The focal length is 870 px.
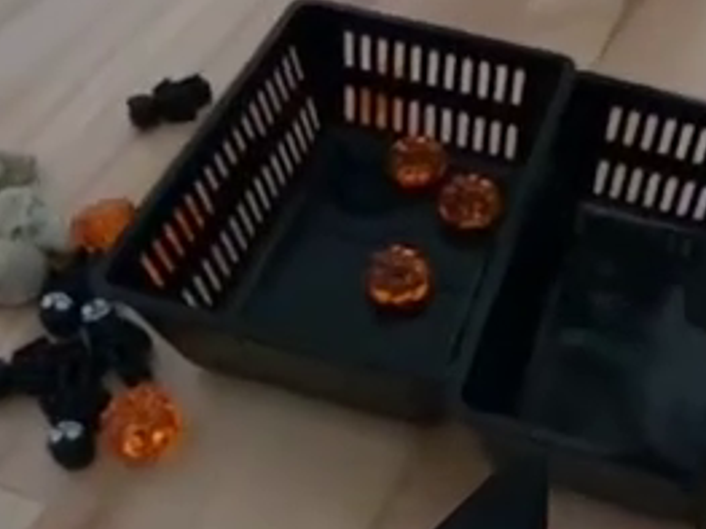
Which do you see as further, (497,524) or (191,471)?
(191,471)

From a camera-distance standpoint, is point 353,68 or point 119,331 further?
point 353,68

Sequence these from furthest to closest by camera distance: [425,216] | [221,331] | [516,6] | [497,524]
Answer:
1. [516,6]
2. [425,216]
3. [221,331]
4. [497,524]

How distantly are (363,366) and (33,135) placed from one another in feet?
0.707

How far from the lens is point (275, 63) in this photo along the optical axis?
0.346m

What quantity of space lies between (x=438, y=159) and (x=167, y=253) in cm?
12.0

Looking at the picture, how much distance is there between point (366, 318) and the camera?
0.322 meters

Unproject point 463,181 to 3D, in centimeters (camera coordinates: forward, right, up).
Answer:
(35.6, 4.5, 3.4)

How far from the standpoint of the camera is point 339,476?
0.925 feet

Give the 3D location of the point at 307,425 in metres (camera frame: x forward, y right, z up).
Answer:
(0.295, -0.014, -0.053)

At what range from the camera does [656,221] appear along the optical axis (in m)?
0.340

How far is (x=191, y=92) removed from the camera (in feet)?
1.314

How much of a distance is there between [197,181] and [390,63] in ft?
0.324

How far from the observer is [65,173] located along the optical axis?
1.263 ft

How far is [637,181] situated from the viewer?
0.336 meters

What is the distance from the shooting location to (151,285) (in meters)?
0.291

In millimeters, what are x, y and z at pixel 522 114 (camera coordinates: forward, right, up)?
(346, 67, 60)

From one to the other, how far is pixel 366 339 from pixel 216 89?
156 millimetres

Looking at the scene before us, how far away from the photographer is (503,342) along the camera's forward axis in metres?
0.277

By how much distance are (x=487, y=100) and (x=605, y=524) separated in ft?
0.573

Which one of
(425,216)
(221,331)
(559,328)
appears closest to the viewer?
(221,331)

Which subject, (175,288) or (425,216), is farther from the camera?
(425,216)

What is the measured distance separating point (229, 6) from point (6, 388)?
8.94 inches
